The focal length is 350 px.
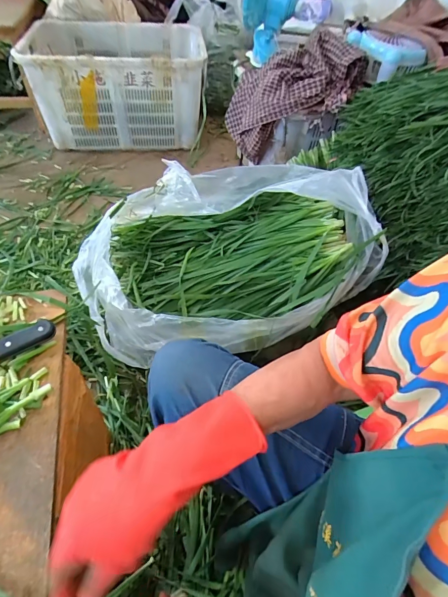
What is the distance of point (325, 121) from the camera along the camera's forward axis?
971 millimetres

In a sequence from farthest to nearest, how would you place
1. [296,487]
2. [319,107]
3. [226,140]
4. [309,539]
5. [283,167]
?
1. [226,140]
2. [319,107]
3. [283,167]
4. [296,487]
5. [309,539]

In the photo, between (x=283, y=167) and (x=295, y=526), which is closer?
(x=295, y=526)

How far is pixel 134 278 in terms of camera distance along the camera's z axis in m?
0.805

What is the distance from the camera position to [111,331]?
72.8 centimetres

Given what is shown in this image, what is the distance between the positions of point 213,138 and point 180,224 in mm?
881

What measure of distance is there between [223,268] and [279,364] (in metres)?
0.414

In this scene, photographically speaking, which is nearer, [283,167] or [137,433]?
[137,433]

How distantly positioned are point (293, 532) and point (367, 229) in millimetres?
524

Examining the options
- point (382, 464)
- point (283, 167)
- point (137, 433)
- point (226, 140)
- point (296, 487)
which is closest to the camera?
point (382, 464)

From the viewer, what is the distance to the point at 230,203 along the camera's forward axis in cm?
76.6

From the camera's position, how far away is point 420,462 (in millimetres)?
212

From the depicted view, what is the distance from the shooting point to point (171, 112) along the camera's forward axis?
133.7 cm

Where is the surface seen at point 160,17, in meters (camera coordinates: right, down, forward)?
(-0.271, -1.200, 1.484)

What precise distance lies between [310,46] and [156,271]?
79.6 centimetres

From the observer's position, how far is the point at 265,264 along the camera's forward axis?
0.709 metres

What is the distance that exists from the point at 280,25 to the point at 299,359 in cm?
136.4

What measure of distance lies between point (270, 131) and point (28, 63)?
0.831 meters

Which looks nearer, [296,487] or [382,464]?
[382,464]

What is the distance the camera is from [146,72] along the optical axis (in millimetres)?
1212

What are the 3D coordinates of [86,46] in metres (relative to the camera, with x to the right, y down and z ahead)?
(-0.592, -1.086, 1.499)

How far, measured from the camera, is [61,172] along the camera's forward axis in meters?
1.338

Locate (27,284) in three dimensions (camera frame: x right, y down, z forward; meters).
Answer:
(-0.535, -0.039, 0.948)
